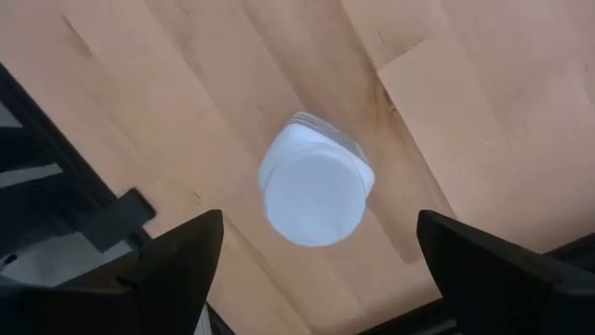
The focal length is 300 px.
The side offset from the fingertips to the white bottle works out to 0.4 centimeters left.
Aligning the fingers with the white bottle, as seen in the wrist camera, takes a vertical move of 1.7 centimeters up.
